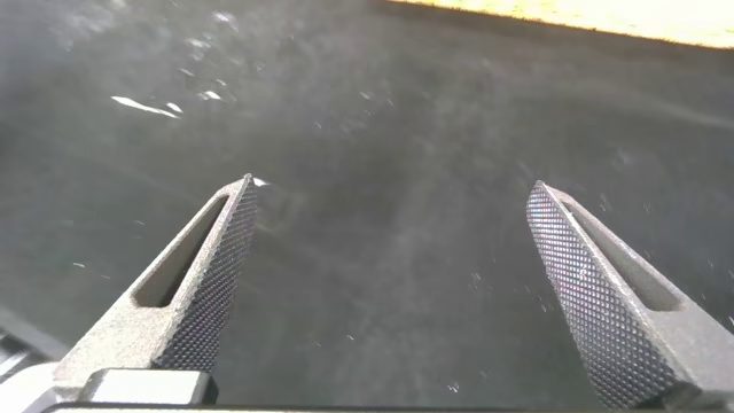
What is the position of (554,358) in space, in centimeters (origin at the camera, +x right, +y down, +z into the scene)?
(12.8, 9.9, 24.8)

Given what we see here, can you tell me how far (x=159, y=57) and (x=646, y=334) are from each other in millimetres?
528

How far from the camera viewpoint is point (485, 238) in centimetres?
29.1

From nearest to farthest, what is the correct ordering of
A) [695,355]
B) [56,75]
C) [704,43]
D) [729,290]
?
[695,355], [729,290], [704,43], [56,75]

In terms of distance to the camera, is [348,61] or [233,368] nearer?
[233,368]

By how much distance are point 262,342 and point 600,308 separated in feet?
0.815

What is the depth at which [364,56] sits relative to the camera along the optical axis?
1.306 feet

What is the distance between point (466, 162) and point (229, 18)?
35.3cm

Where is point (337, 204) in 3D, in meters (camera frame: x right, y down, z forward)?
(-0.023, -0.005, 0.326)

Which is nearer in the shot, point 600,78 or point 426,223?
point 426,223

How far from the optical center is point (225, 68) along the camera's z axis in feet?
1.392

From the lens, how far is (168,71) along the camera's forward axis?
1.431 ft

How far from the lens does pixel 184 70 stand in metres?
0.433

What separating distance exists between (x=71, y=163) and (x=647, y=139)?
0.554 metres

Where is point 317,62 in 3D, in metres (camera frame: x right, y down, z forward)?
(-0.051, -0.161, 0.406)

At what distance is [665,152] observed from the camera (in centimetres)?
29.7

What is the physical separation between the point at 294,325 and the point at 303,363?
29 millimetres

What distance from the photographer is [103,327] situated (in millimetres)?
77

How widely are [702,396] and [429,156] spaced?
277 millimetres

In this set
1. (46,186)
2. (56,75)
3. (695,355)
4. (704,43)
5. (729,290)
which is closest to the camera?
(695,355)

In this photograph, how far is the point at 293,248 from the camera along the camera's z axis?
0.314m

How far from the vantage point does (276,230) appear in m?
0.324

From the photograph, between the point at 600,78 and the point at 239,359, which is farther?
the point at 600,78
